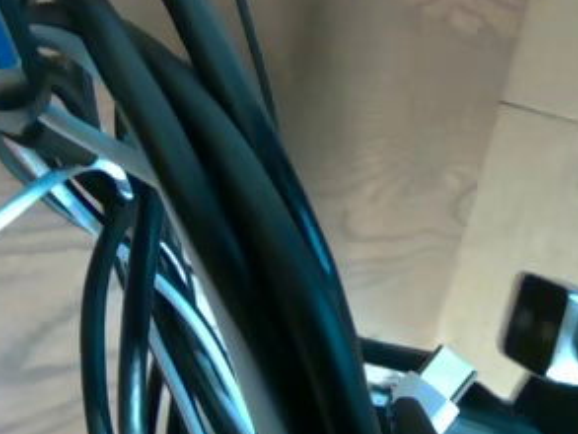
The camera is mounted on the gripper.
**Question:** Give the 3D distance separating the spot at pixel [513, 176] and the spot at pixel [196, 131]. Use a full sentence.
**Answer:** Going straight from the spot at pixel [513, 176] to the spot at pixel [196, 131] covers 34.0 inches.

**Question:** The spot at pixel [513, 176] or the spot at pixel [196, 131]: which one is nearer the camera? Use a full sentence.
**Answer:** Checking the spot at pixel [513, 176] against the spot at pixel [196, 131], the one with less depth is the spot at pixel [196, 131].

**Question:** Find the distance between the spot at pixel [389, 141] and the spot at pixel [575, 381]. Use a full sentence.
**Answer:** As the crow flies, the spot at pixel [389, 141] to the spot at pixel [575, 381] is 14.1 inches.

